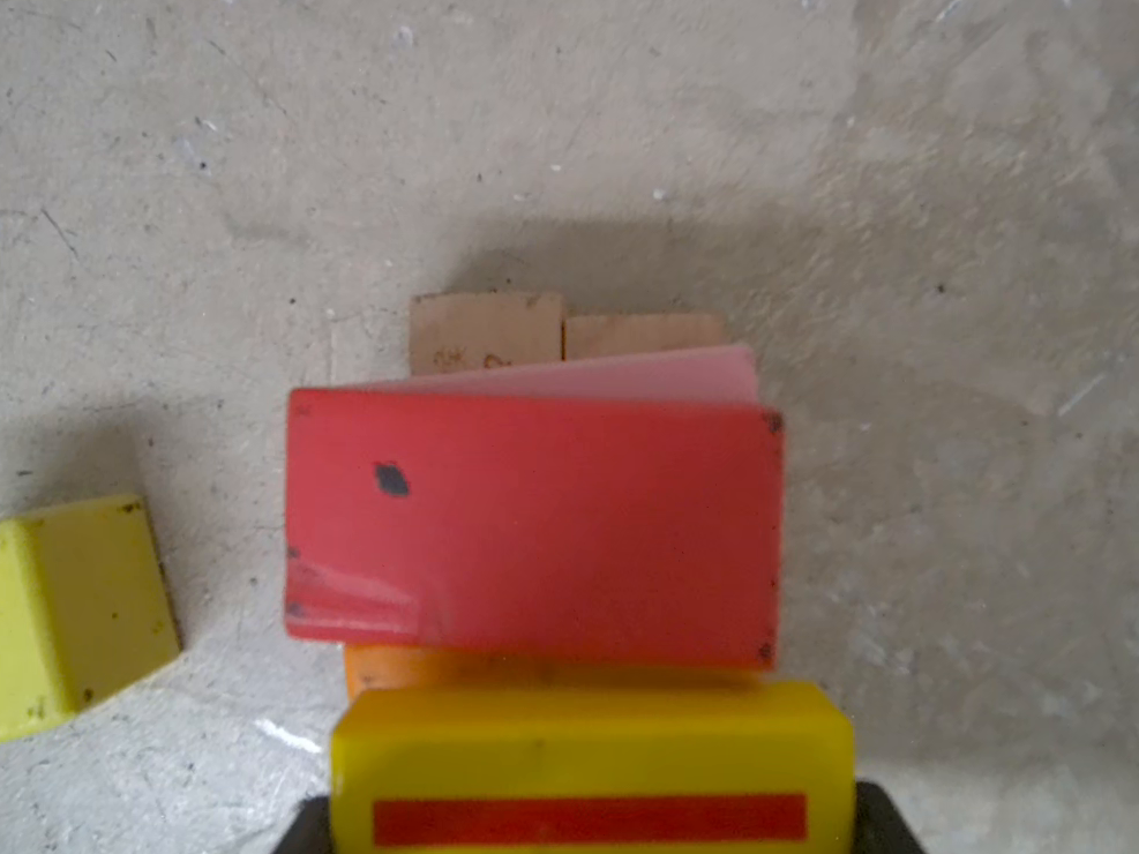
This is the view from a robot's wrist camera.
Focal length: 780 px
From the camera, which is not to the left of the other, the red block at (533, 526) or the yellow-green cube at (12, 631)?
The red block

From the camera's viewpoint, on which side of the yellow-green cube at (12, 631) is the striped yellow brick at (590, 839) not located: left or right?
Left

